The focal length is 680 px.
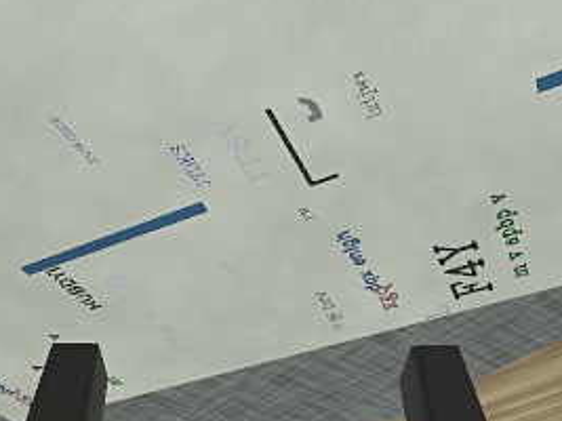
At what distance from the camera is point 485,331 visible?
277 mm

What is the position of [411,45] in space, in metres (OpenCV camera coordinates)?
(0.032, -0.041, 0.177)

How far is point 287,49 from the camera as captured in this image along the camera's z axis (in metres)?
0.175

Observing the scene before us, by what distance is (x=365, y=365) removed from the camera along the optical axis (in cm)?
29.2

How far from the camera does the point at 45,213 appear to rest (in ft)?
0.700

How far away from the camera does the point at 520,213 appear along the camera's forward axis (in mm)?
225

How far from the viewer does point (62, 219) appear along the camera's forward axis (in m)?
0.216

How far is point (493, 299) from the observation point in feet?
0.854

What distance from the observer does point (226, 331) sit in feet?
0.879

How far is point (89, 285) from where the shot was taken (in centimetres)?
24.2
